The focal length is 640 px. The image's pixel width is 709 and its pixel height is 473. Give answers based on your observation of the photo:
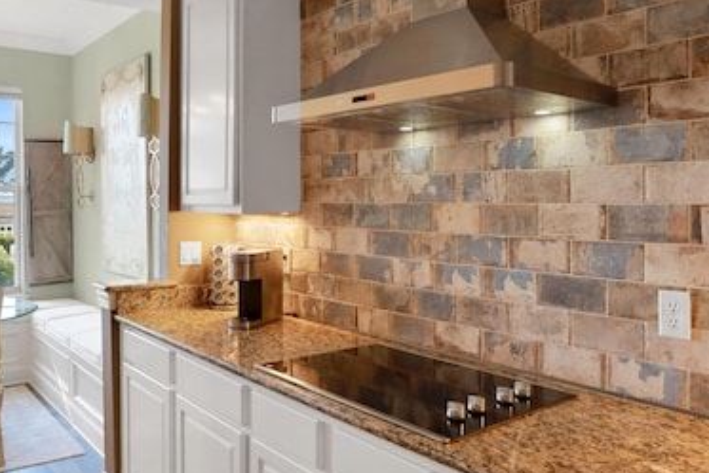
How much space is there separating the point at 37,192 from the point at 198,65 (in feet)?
9.76

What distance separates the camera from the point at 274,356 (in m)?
2.21

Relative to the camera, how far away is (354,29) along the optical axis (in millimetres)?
2627

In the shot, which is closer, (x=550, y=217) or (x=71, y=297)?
(x=550, y=217)

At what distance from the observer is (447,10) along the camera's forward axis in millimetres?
1923

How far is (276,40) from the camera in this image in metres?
2.79

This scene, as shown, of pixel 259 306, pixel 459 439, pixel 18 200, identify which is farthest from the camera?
pixel 18 200

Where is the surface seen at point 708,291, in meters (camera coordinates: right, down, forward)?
(0.85, 0.13, 1.65)

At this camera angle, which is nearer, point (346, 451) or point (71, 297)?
point (346, 451)

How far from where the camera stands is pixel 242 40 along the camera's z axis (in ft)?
8.80

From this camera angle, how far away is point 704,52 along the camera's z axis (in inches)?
63.9

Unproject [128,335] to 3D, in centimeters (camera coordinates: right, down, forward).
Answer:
(-103, 44, 284)

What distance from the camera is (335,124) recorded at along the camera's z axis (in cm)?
219

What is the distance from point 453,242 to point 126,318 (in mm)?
1527

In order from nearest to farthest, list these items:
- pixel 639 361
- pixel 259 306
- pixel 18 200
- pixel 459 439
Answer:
pixel 459 439 → pixel 639 361 → pixel 259 306 → pixel 18 200

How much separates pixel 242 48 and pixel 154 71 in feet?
5.27

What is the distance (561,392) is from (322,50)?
1729 mm

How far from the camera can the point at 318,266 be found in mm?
2826

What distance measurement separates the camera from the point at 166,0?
3.08m

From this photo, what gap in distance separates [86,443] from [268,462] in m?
2.26

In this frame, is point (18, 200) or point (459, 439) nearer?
point (459, 439)

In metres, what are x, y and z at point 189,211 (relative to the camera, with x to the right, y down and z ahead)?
(-0.82, -0.12, 3.08)

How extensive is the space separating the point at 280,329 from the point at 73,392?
206cm
